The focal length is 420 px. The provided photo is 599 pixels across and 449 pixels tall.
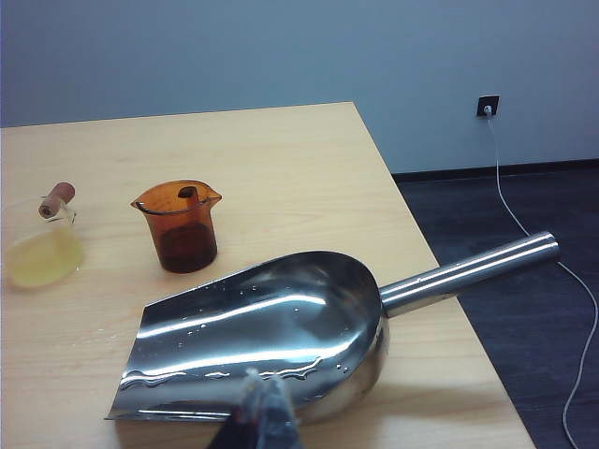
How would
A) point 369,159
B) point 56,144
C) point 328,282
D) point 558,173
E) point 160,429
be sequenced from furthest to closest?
point 558,173, point 56,144, point 369,159, point 328,282, point 160,429

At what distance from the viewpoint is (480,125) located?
1968 millimetres

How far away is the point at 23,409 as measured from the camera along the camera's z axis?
25.3 cm

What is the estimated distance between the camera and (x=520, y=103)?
75.69 inches

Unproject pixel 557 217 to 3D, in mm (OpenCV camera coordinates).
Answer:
(1071, -24, 1815)

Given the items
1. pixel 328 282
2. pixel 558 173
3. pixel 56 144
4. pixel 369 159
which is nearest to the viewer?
pixel 328 282

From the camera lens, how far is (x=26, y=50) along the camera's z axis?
1560 millimetres

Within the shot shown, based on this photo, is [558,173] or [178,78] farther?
[558,173]

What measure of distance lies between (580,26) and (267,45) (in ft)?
4.217

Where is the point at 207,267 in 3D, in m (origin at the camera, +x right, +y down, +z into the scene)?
(-0.083, 0.038, 0.363)

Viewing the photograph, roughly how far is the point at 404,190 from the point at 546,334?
98.3 cm

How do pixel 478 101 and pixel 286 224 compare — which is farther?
pixel 478 101

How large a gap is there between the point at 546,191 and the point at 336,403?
2116 mm

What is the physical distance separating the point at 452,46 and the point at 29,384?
6.110 feet

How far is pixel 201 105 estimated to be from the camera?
5.698 feet

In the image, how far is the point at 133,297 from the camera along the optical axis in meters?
0.334

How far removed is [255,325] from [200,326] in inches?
1.45

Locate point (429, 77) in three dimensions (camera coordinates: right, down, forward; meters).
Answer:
(0.526, -0.619, 1.811)

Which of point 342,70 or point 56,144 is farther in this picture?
point 342,70

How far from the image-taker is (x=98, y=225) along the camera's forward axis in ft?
1.407

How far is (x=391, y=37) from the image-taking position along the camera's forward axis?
1699mm

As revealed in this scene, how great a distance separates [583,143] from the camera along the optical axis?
2057 millimetres

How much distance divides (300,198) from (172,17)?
4.554 feet
